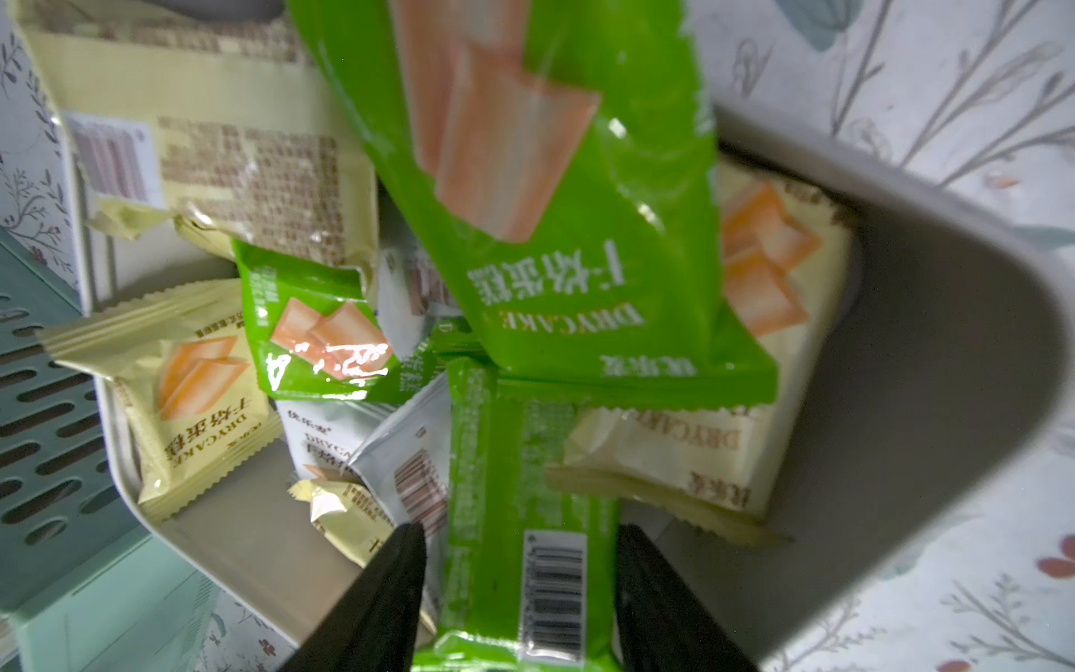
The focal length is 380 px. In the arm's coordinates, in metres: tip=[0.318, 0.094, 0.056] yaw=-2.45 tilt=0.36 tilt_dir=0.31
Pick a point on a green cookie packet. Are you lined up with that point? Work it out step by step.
Green cookie packet: pixel (319, 346)
Going straight down, the gripper lands at: (523, 544)
Gap right in the picture ≈ -0.067 m
Gap up in the picture ≈ 0.038 m
Picture right, in the arm's axes = (cos(yaw), sin(yaw)) = (cos(-2.45), sin(-2.45)) = (-0.770, -0.638)
Picture up, in the arm's axes = (-sin(yaw), cos(yaw)) = (0.638, -0.770)
Move = gap right × picture right + gap up × picture up = -0.067 × (-0.770, -0.638) + 0.038 × (0.638, -0.770) = (0.076, 0.013) m
Target = tip + move = (0.318, 0.094) + (0.076, 0.013) = (0.394, 0.107) m
Distance to move = √(0.076² + 0.013²) = 0.077 m
Lined up (within 0.02 m)? 0.077 ≥ 0.02, so no
